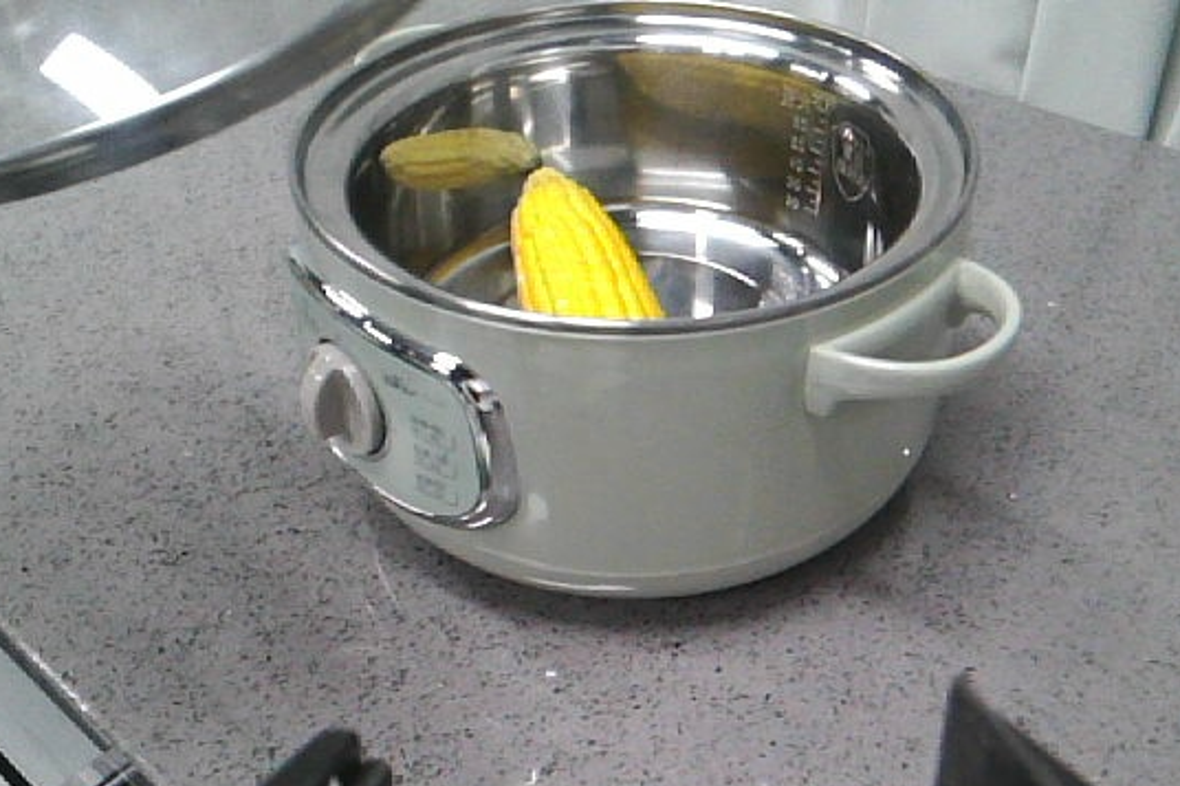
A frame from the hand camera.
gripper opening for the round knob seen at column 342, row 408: 3.4 cm
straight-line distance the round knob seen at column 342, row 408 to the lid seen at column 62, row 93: 13.0 cm
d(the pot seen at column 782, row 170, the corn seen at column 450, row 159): 14.0 cm
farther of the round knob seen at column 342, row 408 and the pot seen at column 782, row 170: The pot
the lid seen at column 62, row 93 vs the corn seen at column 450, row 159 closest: The lid
